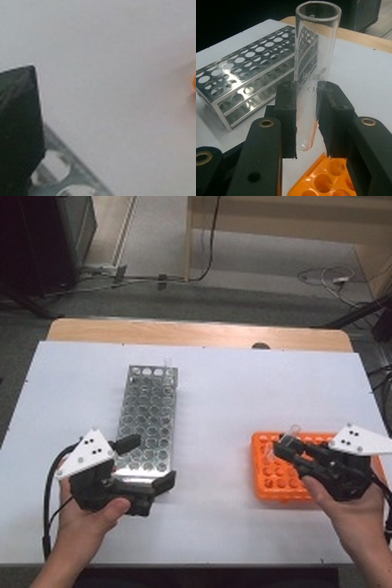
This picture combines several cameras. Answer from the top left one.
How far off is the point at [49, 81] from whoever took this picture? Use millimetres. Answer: 348 mm
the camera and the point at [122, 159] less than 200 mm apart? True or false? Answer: false
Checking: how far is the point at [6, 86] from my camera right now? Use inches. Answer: 3.3 in
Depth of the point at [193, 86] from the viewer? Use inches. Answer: 14.2 in
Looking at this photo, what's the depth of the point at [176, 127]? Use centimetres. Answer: 32.1 cm
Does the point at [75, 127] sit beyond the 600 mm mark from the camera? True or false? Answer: false
